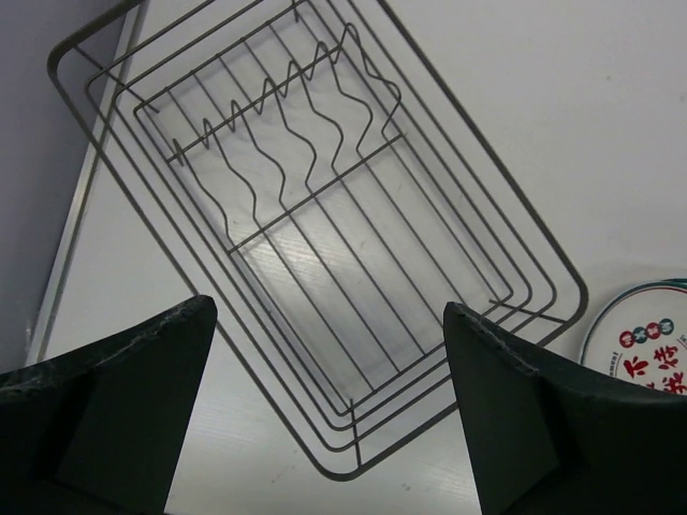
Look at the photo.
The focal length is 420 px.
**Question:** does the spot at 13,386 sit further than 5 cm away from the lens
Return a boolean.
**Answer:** true

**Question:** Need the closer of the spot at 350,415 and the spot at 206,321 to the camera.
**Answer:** Should be the spot at 206,321.

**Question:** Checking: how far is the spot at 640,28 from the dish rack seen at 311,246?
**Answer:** roughly 41.9 cm

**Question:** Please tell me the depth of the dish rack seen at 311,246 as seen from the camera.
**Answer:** Approximately 42.3 cm.

